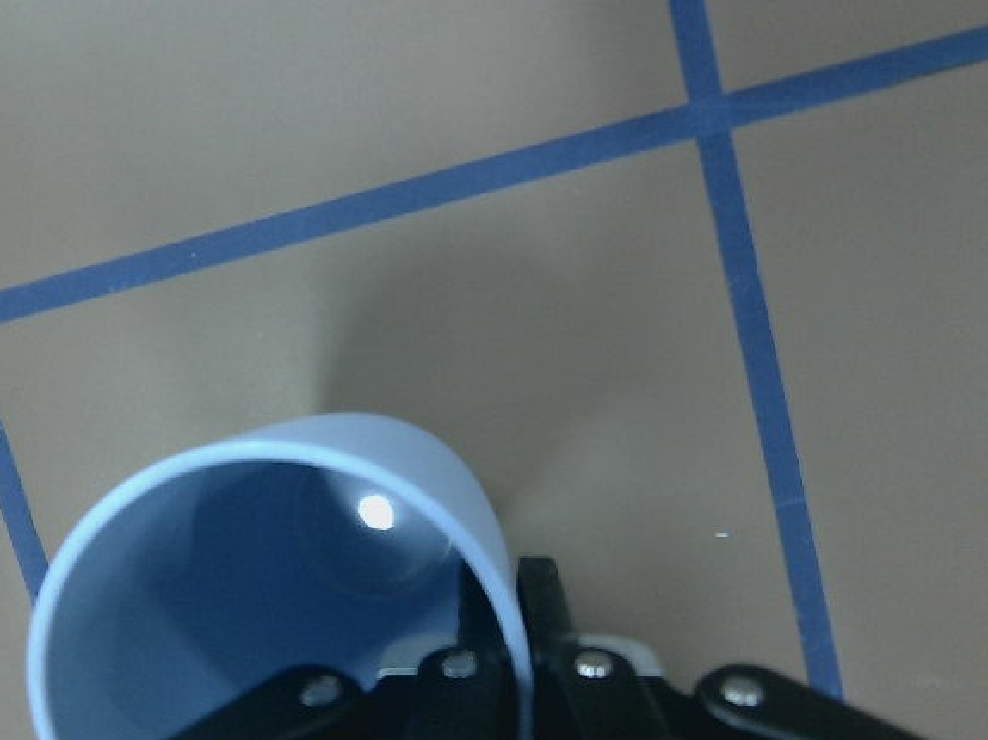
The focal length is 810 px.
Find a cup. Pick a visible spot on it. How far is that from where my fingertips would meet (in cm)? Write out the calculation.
Where the fingertips would meet: at (509, 605), depth ≈ 15.9 cm
Cup: at (262, 551), depth ≈ 22.5 cm
Forward = object depth - fingertip depth = 22.5 - 15.9 = 6.6 cm
Right of the fingertips ≈ -6.4 cm
Down from the fingertips ≈ 0.1 cm
Distance = sqrt(forward^2 + right^2 + down^2) = sqrt(6.6^2 + (-6.4)^2 + 0.1^2) = 9.2 cm
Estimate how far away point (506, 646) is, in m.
0.128
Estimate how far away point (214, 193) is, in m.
0.245
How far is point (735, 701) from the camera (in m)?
0.106
